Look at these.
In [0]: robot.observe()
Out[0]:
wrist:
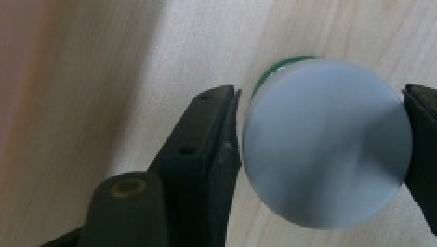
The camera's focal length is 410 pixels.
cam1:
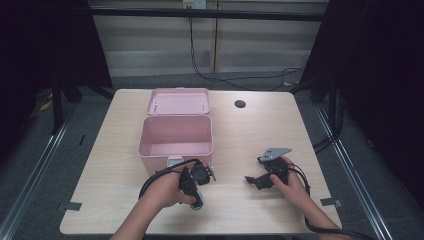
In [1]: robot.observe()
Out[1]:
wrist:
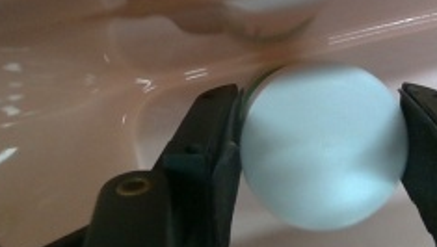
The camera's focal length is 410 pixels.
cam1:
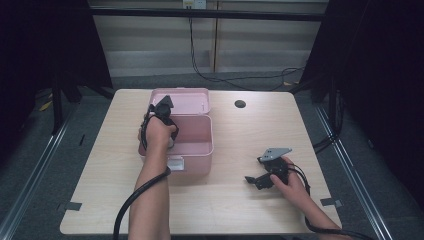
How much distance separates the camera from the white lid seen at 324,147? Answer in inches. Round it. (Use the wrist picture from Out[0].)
4
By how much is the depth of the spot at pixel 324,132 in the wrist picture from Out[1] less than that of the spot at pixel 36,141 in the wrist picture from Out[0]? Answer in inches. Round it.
3
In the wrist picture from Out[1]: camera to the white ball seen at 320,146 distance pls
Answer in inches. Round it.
4
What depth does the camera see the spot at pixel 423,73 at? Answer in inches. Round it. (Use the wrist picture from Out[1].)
6
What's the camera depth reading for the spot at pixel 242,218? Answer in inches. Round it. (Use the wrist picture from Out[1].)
6
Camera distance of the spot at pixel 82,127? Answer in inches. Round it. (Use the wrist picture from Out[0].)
6
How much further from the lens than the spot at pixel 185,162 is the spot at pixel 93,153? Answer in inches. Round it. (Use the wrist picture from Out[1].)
3
